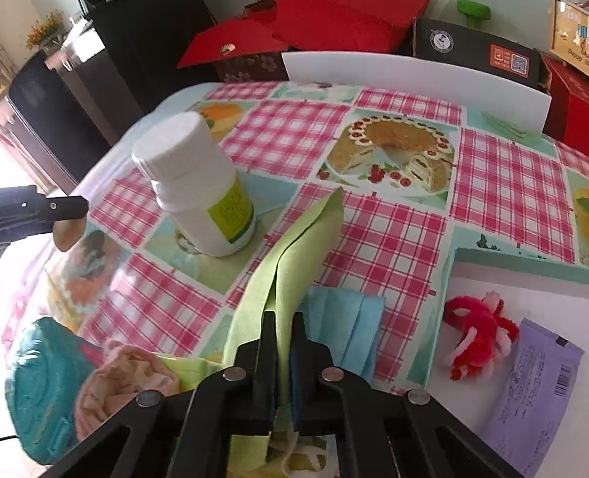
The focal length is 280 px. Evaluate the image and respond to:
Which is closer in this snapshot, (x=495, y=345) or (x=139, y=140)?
(x=495, y=345)

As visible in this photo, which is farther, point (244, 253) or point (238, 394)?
point (244, 253)

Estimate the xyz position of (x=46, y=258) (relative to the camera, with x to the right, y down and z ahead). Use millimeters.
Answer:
(-340, 24, 271)

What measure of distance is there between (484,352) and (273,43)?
1.662ft

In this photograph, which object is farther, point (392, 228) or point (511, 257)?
point (392, 228)

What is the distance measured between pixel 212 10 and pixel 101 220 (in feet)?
2.474

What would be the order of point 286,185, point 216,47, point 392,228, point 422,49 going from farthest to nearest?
point 216,47 > point 422,49 > point 286,185 > point 392,228

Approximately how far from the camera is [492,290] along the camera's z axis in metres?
0.145

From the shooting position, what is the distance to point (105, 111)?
2.201 feet

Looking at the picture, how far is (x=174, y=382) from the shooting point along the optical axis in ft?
0.421

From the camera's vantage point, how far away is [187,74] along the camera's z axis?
23.52 inches

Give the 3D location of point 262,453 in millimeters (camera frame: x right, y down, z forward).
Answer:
(-15, 110, 111)

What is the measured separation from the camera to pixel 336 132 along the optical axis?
0.268m

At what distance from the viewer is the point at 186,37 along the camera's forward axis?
21.41 inches

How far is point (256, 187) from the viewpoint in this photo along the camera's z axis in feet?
0.822

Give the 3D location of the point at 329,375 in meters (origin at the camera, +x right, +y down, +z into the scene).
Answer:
(0.011, 0.042, 0.078)

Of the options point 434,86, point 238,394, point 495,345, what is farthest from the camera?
point 434,86

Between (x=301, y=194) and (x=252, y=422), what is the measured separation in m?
0.191

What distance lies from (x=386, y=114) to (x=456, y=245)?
0.552 feet

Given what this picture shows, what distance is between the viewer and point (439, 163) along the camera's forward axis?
0.217 m

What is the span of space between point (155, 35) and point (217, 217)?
63.6 centimetres

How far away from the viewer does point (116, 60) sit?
0.444 m

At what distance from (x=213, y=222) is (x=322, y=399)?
0.136m
